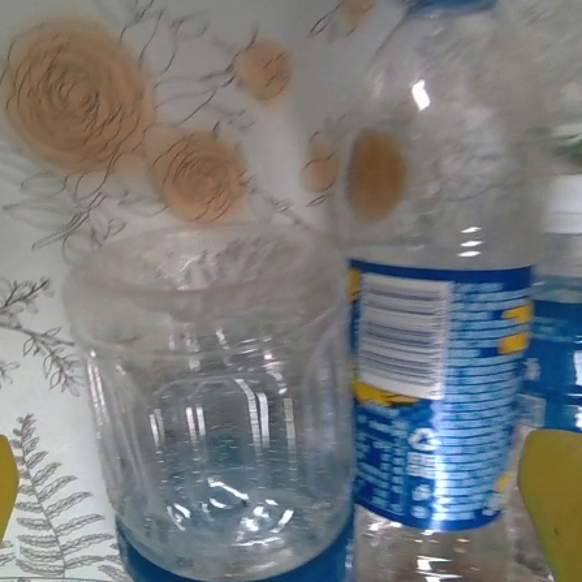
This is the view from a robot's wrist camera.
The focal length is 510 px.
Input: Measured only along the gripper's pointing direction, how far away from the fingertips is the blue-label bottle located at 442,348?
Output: 1.8 in
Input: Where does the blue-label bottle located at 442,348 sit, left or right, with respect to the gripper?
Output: right
